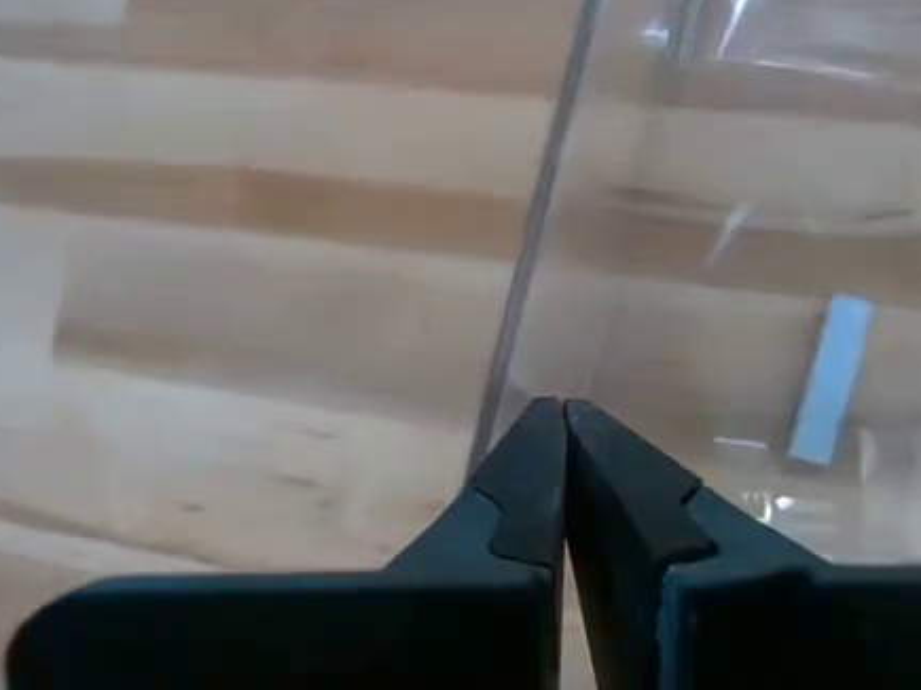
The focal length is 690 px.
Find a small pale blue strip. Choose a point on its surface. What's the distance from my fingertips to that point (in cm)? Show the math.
Where the fingertips would meet: pixel (573, 430), depth ≈ 10.9 cm
Small pale blue strip: pixel (839, 377), depth ≈ 16.4 cm
Ahead = object depth - fingertip depth = 16.4 - 10.9 = 5.5 cm
Right of the fingertips ≈ 6.9 cm
Down from the fingertips ≈ -0.3 cm
Distance = sqrt(ahead^2 + right^2 + down^2) = sqrt(5.5^2 + 6.9^2 + (-0.3)^2) = 8.8 cm
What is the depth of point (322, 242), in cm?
18.7
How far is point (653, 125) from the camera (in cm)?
17.6
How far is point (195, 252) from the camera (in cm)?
19.2
